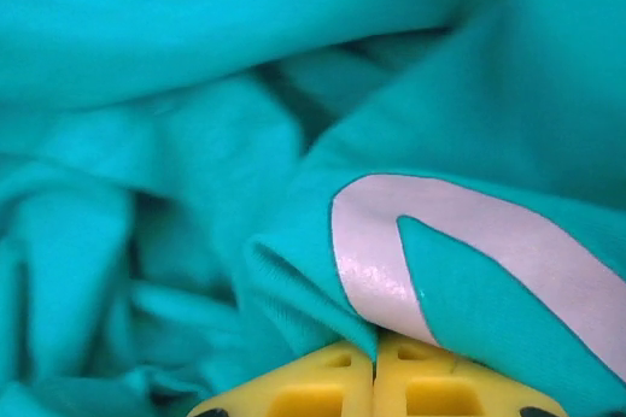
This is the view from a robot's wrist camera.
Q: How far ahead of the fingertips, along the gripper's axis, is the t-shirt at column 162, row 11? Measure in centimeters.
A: 4.1 centimeters
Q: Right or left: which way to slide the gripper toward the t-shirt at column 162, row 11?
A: left
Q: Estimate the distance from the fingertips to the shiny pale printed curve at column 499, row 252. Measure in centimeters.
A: 3.7 centimeters
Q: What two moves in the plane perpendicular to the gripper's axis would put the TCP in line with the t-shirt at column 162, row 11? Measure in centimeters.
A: left: 4.7 centimeters, up: 6.1 centimeters
